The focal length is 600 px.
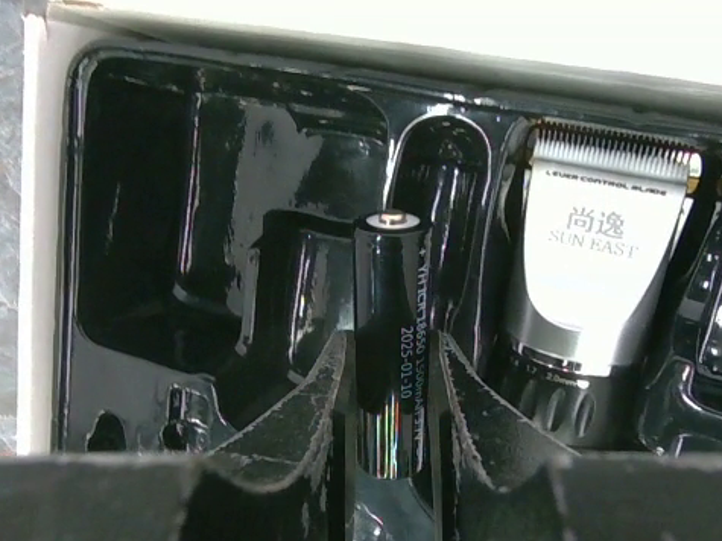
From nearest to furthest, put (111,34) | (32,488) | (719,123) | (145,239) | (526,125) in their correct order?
(32,488) < (719,123) < (526,125) < (111,34) < (145,239)

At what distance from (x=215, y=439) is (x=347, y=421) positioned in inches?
3.71

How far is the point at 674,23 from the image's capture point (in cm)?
11.6

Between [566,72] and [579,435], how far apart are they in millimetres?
90

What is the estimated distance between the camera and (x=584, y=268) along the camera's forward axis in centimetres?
14.6

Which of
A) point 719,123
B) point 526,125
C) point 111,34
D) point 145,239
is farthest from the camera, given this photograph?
point 145,239

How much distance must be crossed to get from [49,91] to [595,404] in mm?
182

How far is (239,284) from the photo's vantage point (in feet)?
0.702

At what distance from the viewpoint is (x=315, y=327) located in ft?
0.661

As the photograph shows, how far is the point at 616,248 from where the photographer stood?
0.144 meters

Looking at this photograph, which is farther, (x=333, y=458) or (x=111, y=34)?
(x=111, y=34)

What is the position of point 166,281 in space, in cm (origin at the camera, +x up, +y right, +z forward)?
(-0.4, -7.0, 22.0)

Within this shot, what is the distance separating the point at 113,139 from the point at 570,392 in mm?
159

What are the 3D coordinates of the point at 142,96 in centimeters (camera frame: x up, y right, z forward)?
(5.7, -7.1, 19.9)

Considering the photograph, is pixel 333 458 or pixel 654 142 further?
pixel 654 142

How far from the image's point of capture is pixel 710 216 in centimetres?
13.9

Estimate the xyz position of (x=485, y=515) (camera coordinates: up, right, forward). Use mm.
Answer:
(-26, 13, 63)

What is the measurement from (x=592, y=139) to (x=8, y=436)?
316 mm

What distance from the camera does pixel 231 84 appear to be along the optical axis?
0.194 meters

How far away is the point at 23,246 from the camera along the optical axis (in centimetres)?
19.8

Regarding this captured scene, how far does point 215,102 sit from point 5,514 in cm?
19.9

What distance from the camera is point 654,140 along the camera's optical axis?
0.139 meters

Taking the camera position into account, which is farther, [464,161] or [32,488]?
[464,161]
